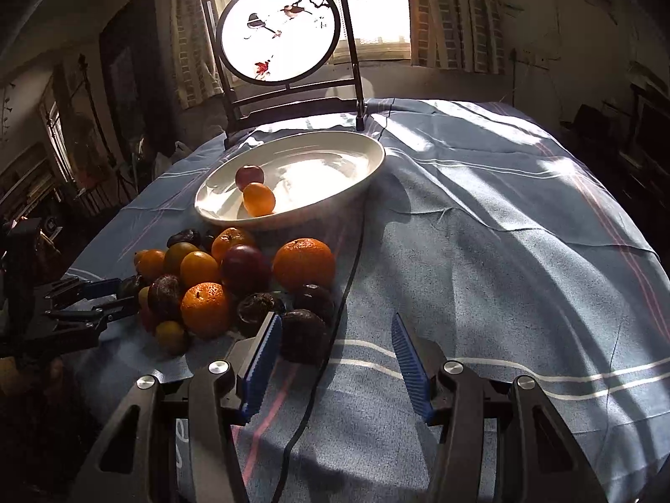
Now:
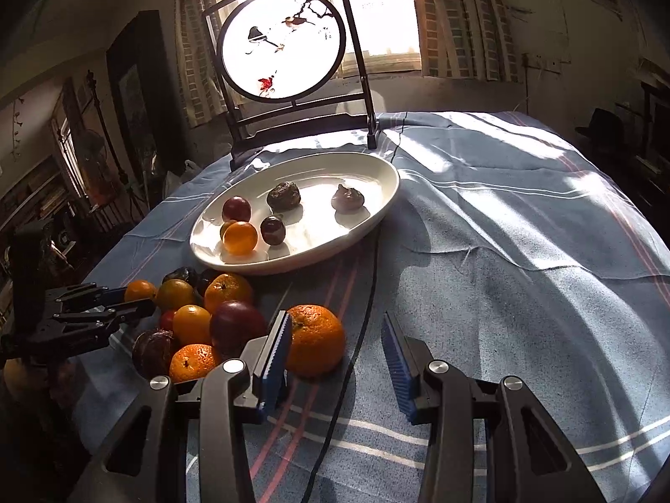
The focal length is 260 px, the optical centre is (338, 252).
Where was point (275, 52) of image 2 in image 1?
[272, 38]
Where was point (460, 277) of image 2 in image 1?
[436, 232]
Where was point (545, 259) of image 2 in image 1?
[513, 223]
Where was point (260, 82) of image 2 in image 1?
[257, 65]
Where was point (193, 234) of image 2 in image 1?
[197, 201]
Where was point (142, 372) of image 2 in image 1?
[155, 313]
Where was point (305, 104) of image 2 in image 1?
[298, 88]
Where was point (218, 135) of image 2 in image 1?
[208, 117]
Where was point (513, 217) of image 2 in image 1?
[485, 189]
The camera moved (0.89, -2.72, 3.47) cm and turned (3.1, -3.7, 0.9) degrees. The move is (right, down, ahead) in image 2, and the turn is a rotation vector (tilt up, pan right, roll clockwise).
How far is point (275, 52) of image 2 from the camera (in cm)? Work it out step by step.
In image 1: (272, 38)
Lens distortion: too large to triangulate
Depth ~ 44.3 cm
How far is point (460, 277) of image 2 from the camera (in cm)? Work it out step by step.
In image 1: (436, 232)
Lens distortion: too large to triangulate
Depth ~ 18.6 cm
